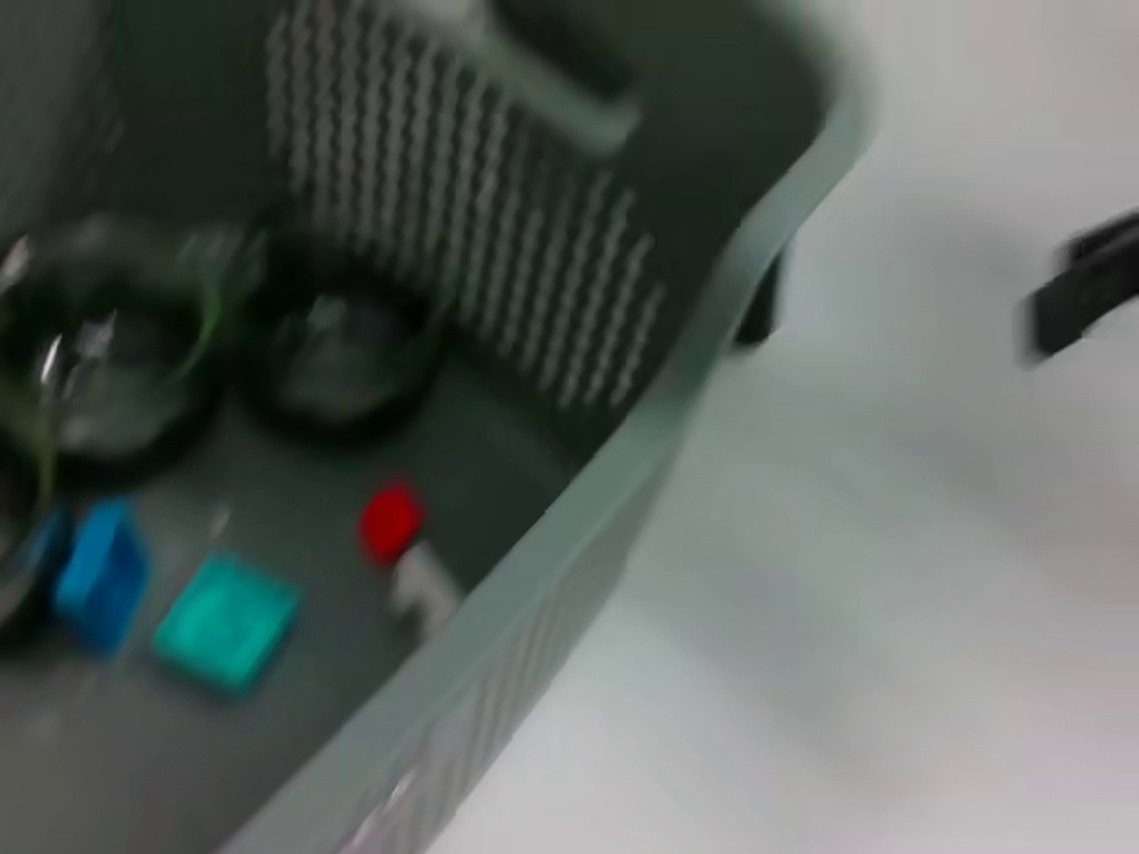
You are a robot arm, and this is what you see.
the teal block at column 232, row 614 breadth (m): 0.03
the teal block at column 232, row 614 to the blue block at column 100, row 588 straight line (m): 0.04
